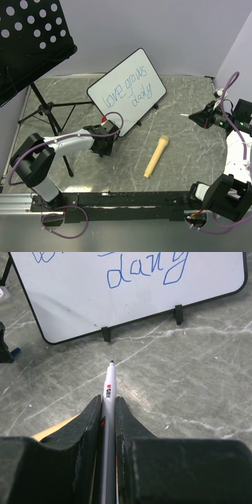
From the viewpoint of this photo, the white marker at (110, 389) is 6 inches away.
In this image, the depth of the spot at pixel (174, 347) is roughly 16 inches.
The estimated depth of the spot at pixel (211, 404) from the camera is 14 inches.
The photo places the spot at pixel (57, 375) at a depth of 18 inches.
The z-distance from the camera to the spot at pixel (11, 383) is 19 inches.
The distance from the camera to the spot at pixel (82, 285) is 16 inches.
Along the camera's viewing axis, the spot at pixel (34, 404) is 17 inches out.
